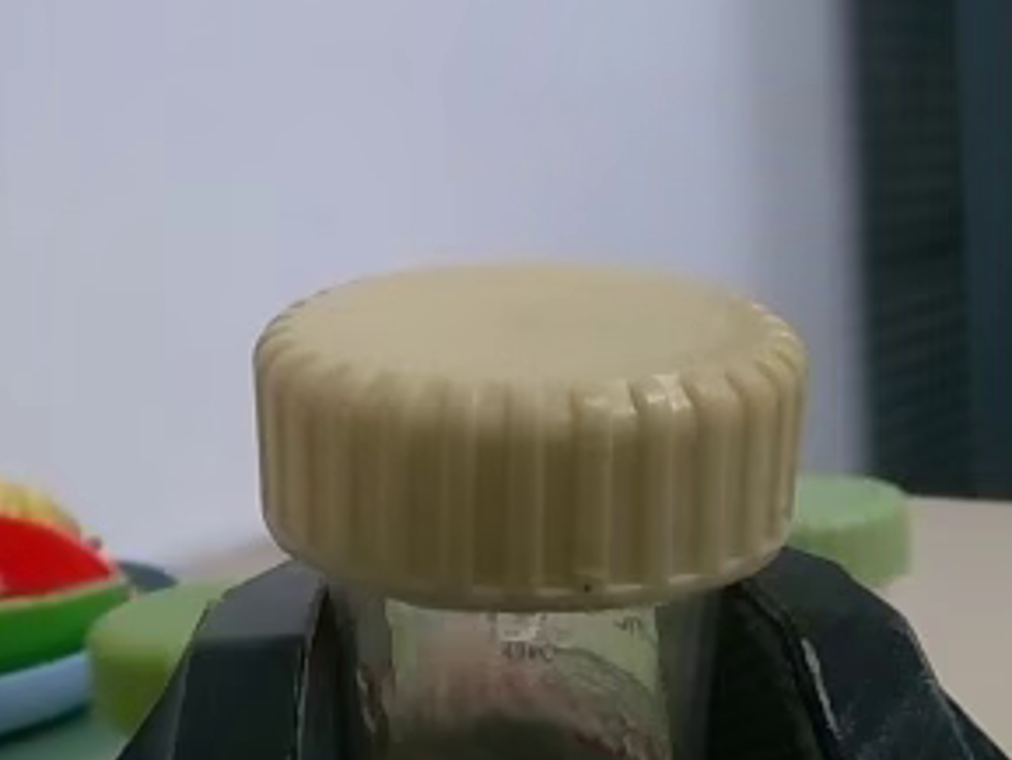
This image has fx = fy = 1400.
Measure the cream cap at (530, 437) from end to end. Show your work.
Physical size ≈ 3.0 cm
Edge pixels: (260, 437), (800, 437)
Size in the image = 800 - 260 = 540 px
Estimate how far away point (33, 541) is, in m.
0.537
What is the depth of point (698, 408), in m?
0.071
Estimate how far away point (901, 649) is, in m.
0.078
